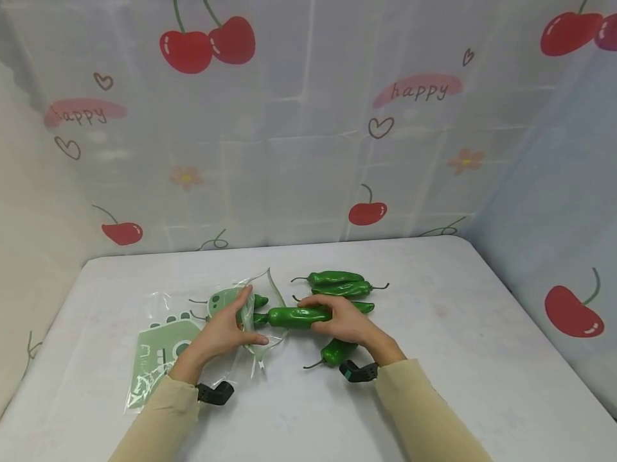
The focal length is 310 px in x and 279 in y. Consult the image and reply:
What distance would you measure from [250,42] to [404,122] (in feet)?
1.082

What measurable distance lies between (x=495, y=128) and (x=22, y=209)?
38.09 inches

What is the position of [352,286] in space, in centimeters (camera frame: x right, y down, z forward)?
(9.0, 13.1, 66.4)

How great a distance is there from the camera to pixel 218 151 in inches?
23.80

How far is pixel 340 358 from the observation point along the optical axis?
0.565 metres

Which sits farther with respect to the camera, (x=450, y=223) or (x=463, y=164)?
(x=450, y=223)

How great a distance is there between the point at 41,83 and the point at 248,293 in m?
0.539

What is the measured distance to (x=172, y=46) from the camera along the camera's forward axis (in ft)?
1.491

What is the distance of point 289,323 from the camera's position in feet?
1.895

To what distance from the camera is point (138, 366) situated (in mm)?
539

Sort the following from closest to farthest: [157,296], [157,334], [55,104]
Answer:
[55,104], [157,334], [157,296]

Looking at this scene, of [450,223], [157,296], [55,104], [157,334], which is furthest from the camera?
[450,223]

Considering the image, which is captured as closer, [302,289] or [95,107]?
[95,107]

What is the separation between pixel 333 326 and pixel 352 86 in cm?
45.8

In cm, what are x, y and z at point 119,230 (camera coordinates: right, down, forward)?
(-46.4, -0.1, 70.0)

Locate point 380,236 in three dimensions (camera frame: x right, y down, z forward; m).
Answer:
(0.190, 0.016, 0.855)

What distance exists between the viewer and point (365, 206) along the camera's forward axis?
30.33 inches

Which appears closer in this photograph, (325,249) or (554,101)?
(554,101)

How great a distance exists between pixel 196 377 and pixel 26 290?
1.421 feet

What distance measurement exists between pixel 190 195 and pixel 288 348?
421 millimetres

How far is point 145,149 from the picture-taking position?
0.568 metres

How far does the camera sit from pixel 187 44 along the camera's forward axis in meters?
0.455

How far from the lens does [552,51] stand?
22.19 inches
